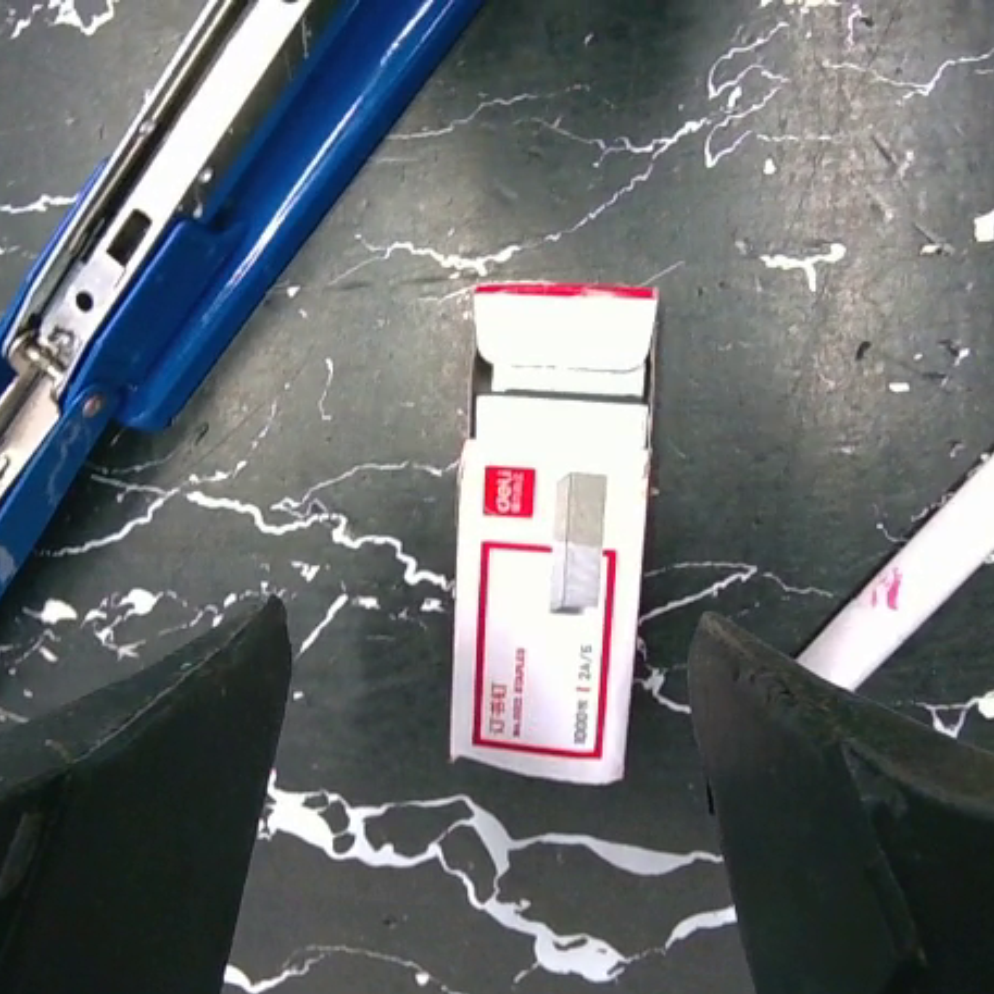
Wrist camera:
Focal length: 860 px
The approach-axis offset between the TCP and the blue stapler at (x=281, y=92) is 0.080 metres.
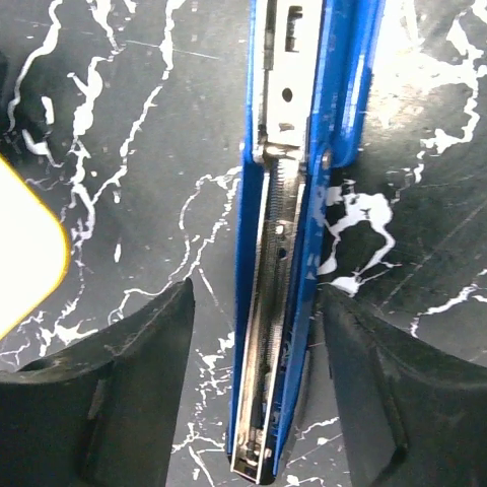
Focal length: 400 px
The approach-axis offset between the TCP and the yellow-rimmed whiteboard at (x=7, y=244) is 0.019 metres.
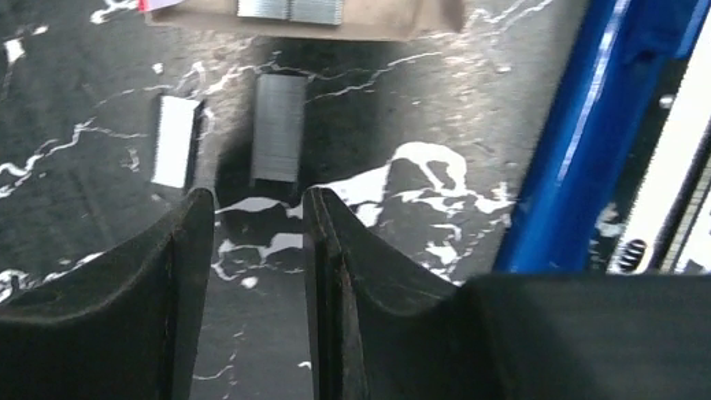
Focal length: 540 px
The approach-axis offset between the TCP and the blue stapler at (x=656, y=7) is 0.013 metres.
